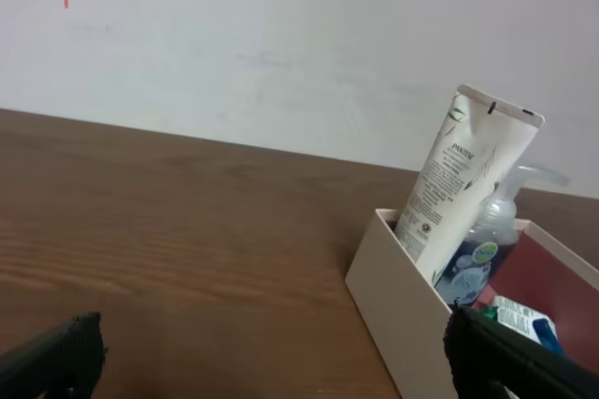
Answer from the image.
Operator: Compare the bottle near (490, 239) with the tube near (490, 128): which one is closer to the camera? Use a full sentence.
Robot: In this photo, of the bottle near (490, 239) and the tube near (490, 128), the one closer to the camera is the tube.
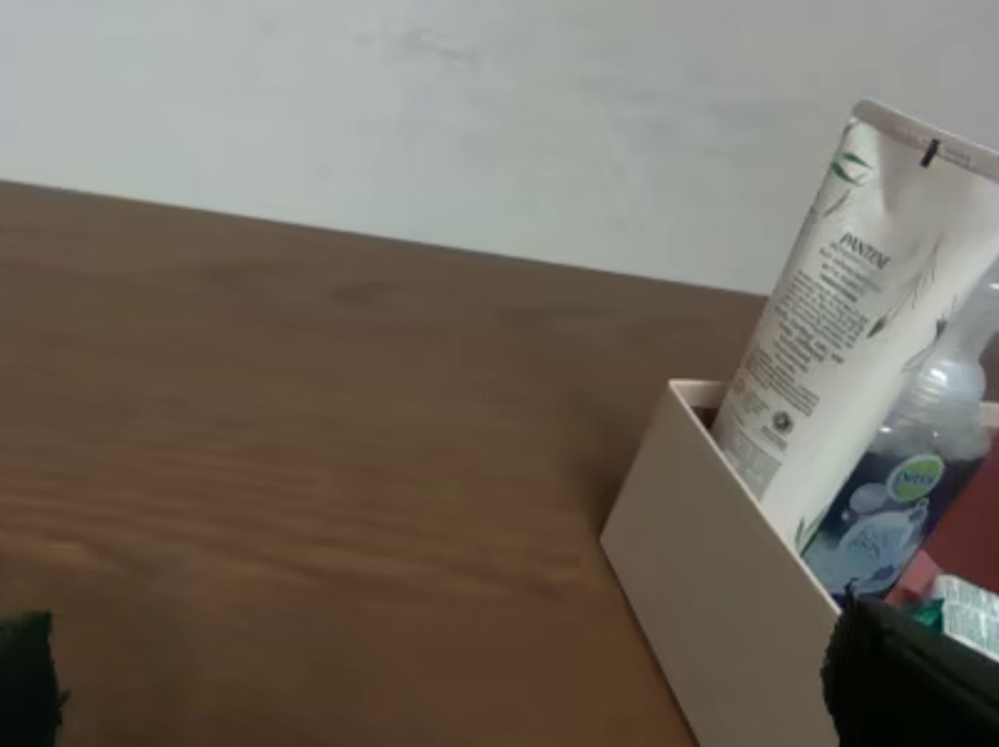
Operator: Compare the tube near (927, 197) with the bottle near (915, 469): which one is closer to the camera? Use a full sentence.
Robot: In this photo, of the tube near (927, 197) and the bottle near (915, 469), the one closer to the camera is the tube.
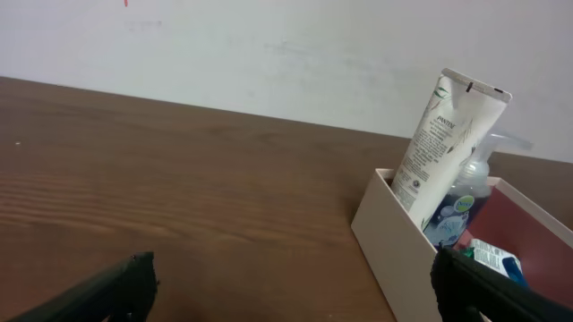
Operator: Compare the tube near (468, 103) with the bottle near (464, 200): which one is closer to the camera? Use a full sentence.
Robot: In this photo, of the tube near (468, 103) and the bottle near (464, 200), the one closer to the camera is the tube.
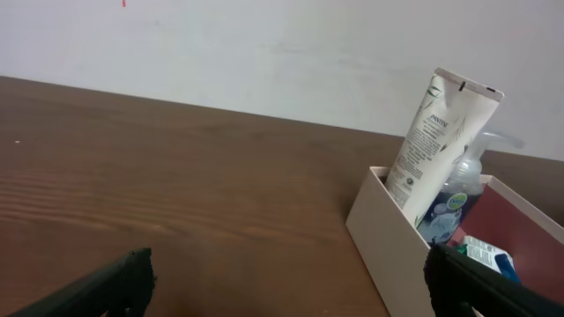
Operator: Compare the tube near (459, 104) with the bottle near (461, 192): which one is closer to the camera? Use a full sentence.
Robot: In this photo, of the tube near (459, 104) and the bottle near (461, 192), the one closer to the camera is the tube.
